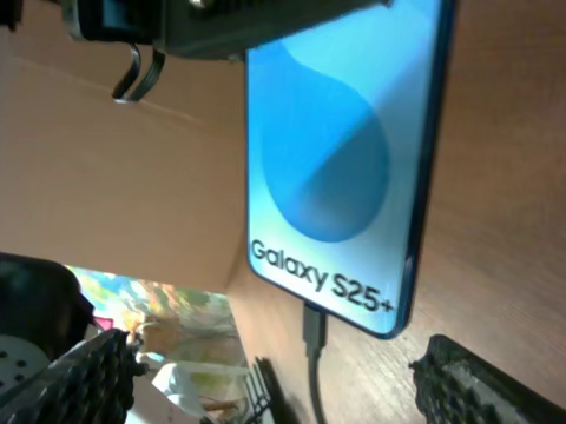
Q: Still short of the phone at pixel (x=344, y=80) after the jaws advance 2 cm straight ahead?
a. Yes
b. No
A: a.
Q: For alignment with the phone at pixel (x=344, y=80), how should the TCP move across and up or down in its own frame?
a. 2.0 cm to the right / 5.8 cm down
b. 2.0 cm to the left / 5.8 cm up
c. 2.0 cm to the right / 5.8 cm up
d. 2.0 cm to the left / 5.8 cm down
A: c.
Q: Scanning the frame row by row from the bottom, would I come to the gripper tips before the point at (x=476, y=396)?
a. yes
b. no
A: b.
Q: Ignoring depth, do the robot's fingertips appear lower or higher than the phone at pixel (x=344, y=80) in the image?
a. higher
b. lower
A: b.
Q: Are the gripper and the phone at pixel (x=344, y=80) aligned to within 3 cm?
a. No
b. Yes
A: a.
